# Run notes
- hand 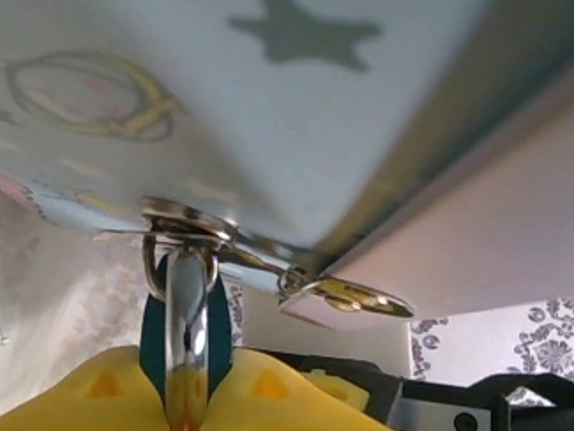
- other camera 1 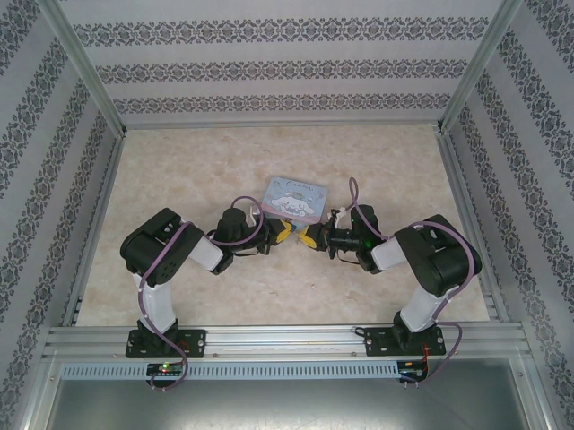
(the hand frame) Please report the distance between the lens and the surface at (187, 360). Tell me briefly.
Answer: It's about 82 millimetres away.
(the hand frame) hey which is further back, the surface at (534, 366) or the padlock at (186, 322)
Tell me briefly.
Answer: The surface at (534, 366) is further.
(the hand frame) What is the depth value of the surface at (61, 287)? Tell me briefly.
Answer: 224 millimetres or so.
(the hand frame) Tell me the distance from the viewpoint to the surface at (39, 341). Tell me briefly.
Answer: 225 millimetres.
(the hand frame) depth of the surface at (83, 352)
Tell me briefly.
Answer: Maybe 296 millimetres.
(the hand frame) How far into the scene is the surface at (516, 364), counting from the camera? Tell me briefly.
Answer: Roughly 704 millimetres from the viewpoint.
